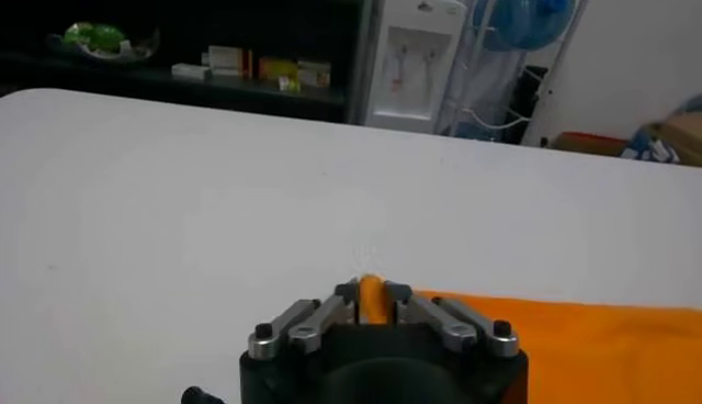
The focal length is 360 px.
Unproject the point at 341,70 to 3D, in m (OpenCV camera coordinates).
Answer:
(-0.054, -0.624, 1.687)

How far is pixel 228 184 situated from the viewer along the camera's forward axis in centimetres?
30.0

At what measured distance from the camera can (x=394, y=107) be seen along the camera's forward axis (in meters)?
1.451

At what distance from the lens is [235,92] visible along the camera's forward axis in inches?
57.35

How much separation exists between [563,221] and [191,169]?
1.099ft

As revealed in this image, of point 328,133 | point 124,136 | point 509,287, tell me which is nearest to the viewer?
point 509,287

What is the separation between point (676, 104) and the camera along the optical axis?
1902 mm

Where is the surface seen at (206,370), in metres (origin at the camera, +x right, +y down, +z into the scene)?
(-0.071, 0.081, 0.174)

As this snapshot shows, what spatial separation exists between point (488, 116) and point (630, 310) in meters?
1.790

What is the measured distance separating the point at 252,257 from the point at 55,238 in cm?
12.4

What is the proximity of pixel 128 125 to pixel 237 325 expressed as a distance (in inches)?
10.48

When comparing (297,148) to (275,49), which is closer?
(297,148)

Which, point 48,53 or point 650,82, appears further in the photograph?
point 650,82

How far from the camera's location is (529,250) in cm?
28.6

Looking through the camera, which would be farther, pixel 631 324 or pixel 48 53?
pixel 48 53

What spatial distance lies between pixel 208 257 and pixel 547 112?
2068 millimetres

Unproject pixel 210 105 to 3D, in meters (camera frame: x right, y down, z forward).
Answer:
(-0.680, -0.466, 1.707)

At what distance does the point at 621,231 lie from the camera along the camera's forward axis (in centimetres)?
32.8

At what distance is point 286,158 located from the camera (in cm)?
34.6

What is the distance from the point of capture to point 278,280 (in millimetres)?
225

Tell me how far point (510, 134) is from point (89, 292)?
1.795 meters

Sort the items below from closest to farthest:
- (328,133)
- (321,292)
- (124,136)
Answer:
(321,292)
(124,136)
(328,133)

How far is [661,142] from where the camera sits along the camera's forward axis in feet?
5.516
